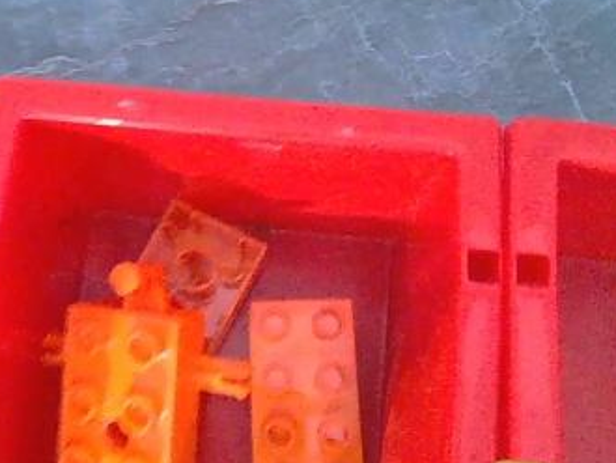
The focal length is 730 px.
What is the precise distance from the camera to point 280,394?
213 mm

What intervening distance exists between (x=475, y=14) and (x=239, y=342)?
142 millimetres

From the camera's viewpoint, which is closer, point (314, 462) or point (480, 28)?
point (314, 462)

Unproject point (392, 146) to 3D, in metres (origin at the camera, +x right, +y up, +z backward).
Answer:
(0.018, 0.019, -0.166)

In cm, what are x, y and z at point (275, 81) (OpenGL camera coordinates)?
(-1.2, 5.2, -25.4)

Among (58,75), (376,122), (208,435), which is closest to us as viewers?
(376,122)

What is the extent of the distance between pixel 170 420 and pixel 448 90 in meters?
0.148

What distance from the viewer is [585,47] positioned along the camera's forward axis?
0.265 m

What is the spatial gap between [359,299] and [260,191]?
0.176ft

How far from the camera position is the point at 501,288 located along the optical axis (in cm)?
16.0

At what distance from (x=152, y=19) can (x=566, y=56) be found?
14.5 cm

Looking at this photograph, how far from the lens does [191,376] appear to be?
0.191 m

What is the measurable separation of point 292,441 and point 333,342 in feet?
0.101

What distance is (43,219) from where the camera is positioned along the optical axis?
182 millimetres

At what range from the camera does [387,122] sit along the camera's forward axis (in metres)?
0.168

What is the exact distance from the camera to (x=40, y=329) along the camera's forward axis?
18.7 cm

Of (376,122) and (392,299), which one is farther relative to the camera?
(392,299)

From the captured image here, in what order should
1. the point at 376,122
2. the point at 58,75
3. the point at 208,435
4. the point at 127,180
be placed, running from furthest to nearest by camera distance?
the point at 58,75
the point at 208,435
the point at 127,180
the point at 376,122

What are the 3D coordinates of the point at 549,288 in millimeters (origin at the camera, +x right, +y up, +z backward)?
(49, -12, -159)

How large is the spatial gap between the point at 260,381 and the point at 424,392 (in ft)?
0.182

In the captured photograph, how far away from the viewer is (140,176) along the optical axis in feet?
0.636

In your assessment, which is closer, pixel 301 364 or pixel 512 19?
pixel 301 364

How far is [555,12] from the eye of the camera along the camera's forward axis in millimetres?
268
